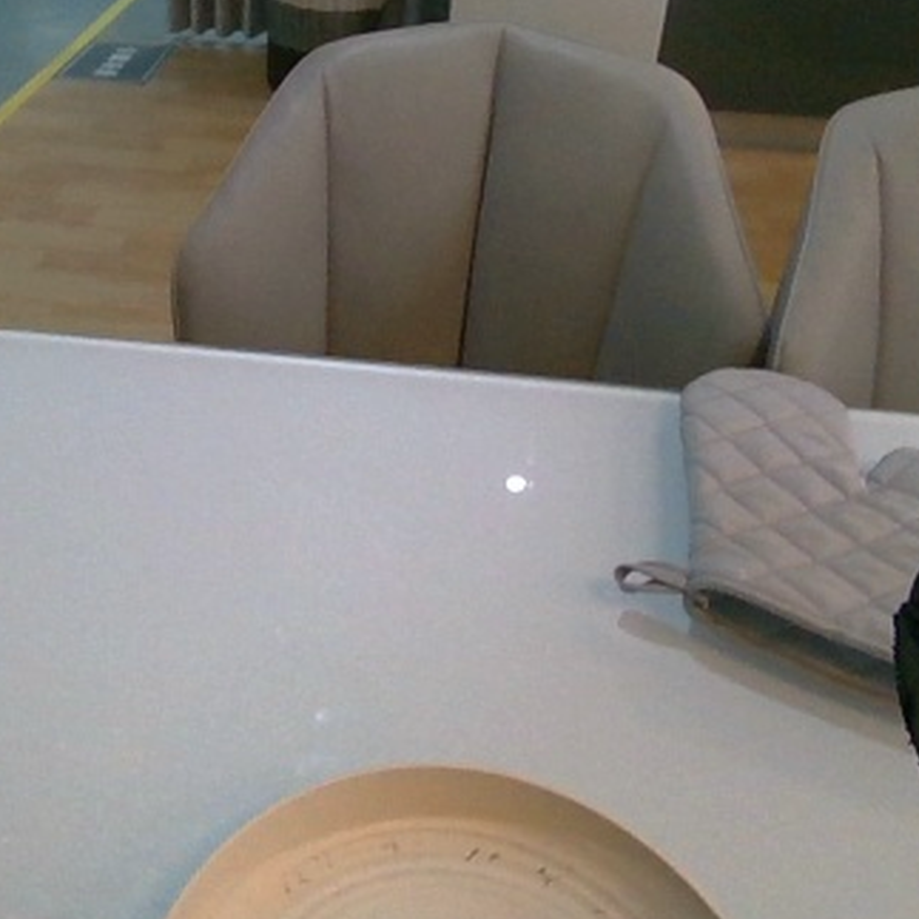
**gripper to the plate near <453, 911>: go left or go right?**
Right.

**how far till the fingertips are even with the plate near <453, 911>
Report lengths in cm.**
19.5 centimetres.

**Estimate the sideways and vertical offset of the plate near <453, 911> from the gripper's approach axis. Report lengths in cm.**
Right by 4.2 centimetres; down by 33.8 centimetres.

